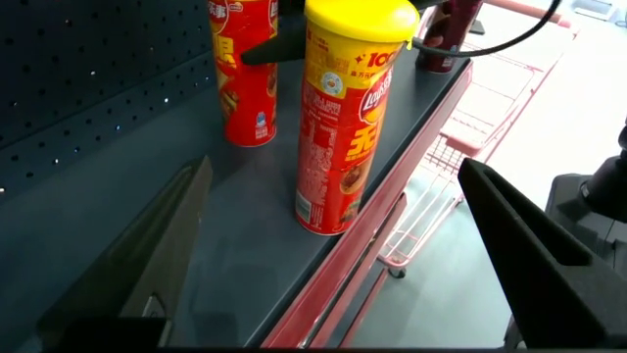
Give an estimate of the distance between the point at (594, 286) and the point at (53, 21). [millimetres]
=> Just about 417 millimetres.
Which one is closer to the lens, the point at (594, 286) or the point at (206, 100), in this image?
=> Pretty sure it's the point at (594, 286).
Can you see whether the point at (327, 227) or the point at (608, 324) is farther from the camera?
=> I think the point at (327, 227).
